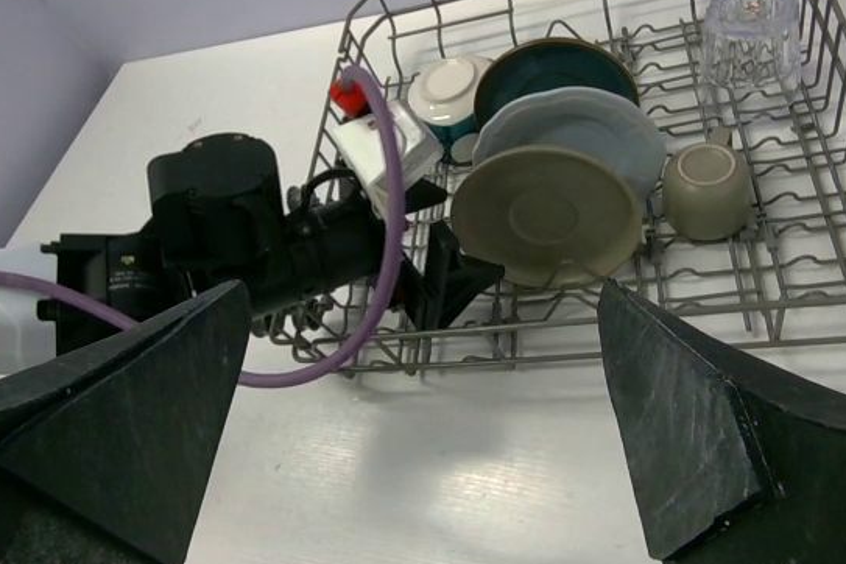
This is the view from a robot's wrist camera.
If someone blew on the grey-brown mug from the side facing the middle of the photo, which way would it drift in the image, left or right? Right.
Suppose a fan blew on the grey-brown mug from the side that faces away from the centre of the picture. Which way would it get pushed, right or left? Left.
